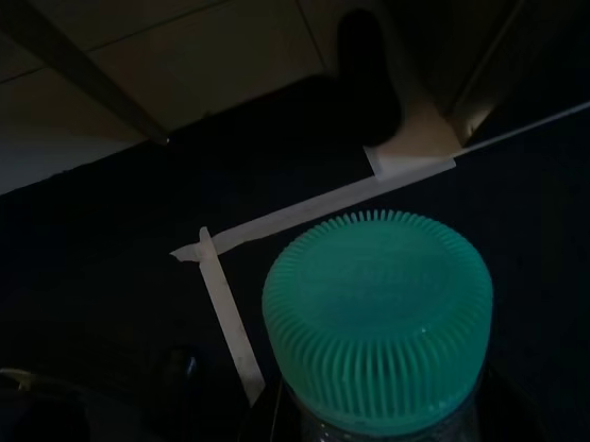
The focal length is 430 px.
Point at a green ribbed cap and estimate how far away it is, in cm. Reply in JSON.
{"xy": [377, 298], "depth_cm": 6.6}
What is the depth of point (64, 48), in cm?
42.7
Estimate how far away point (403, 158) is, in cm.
61.4
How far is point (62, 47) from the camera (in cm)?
42.6
